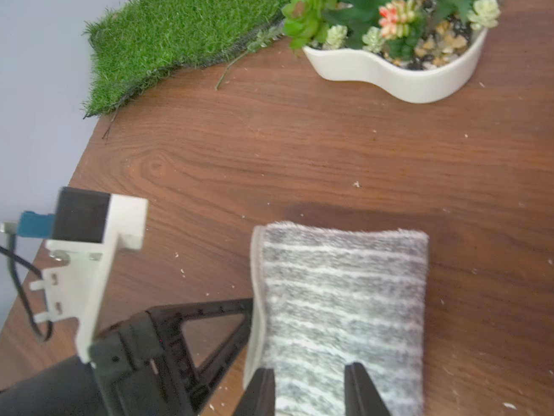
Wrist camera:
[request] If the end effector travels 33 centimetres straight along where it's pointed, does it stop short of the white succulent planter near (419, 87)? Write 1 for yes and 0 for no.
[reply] 0
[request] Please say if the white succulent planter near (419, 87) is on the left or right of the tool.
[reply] right
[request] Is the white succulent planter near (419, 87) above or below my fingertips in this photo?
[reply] above
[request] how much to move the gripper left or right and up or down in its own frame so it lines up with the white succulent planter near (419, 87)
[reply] 9.3 centimetres right, 7.4 centimetres up
